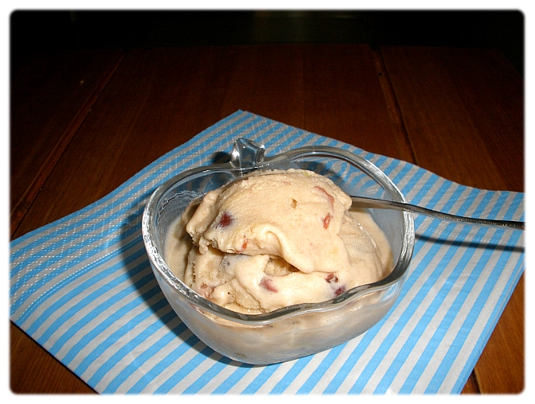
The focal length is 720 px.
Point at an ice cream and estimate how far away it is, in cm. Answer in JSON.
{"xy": [276, 243], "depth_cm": 31.5}
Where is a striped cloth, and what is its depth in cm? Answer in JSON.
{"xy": [162, 356], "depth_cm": 34.2}
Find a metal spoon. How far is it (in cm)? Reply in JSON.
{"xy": [434, 213], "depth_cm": 35.4}
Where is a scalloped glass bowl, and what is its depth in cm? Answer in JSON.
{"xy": [299, 317], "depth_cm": 29.8}
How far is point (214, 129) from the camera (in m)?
0.492
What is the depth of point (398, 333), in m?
0.349
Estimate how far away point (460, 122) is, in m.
0.515
